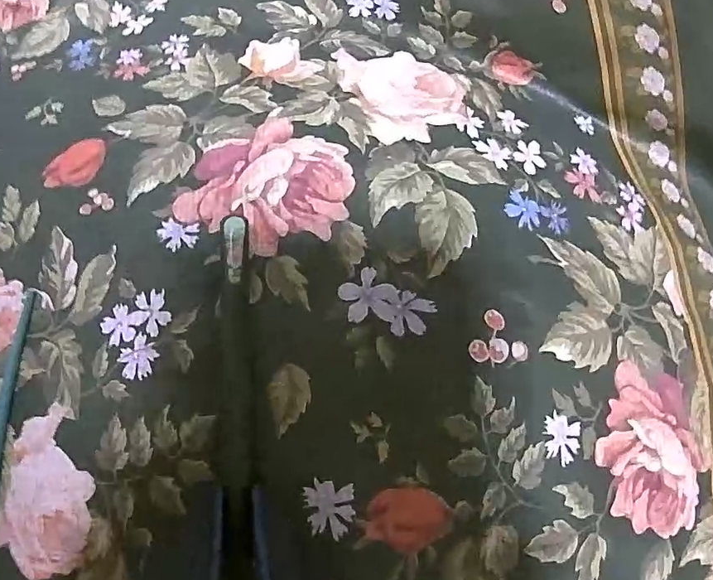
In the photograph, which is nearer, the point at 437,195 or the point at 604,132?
the point at 437,195

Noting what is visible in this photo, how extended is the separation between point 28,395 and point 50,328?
23 mm

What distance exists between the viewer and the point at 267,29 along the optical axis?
8.61 inches

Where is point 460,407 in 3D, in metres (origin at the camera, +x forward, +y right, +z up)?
(0.140, 0.030, -0.032)

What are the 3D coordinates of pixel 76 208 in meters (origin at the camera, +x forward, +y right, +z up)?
(0.165, -0.099, 0.033)

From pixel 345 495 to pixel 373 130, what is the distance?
5.20 inches

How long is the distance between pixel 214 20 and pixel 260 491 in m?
0.21

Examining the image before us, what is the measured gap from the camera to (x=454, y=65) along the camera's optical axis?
21.7 centimetres

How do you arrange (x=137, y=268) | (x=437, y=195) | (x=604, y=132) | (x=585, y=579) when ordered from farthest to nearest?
(x=604, y=132) > (x=437, y=195) > (x=137, y=268) > (x=585, y=579)

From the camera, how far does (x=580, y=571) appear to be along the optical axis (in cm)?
12.5

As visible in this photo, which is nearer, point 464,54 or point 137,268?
point 137,268

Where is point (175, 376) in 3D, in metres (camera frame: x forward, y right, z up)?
(0.134, -0.050, -0.024)

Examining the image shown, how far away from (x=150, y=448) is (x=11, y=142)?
0.16 m

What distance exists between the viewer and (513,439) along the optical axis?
0.14 m

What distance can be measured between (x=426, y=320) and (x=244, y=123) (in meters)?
0.10

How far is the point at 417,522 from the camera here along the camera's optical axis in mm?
123

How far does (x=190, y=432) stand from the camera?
12.6 cm

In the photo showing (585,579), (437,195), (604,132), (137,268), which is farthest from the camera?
(604,132)

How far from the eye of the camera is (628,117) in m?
0.20

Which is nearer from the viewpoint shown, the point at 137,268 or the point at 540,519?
the point at 540,519

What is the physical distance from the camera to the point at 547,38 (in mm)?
195

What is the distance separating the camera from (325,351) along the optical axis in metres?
0.14

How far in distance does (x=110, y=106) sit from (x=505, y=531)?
21.4cm
